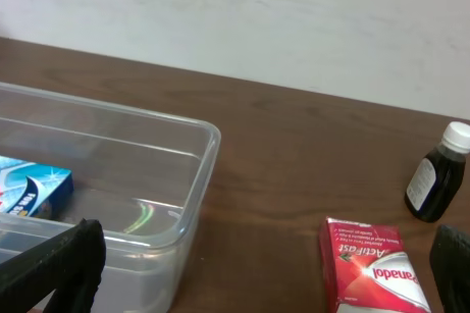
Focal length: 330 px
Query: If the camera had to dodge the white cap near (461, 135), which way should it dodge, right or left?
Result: left
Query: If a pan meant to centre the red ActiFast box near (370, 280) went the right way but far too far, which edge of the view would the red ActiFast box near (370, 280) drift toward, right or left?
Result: left
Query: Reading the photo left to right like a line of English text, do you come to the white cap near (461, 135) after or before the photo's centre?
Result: after
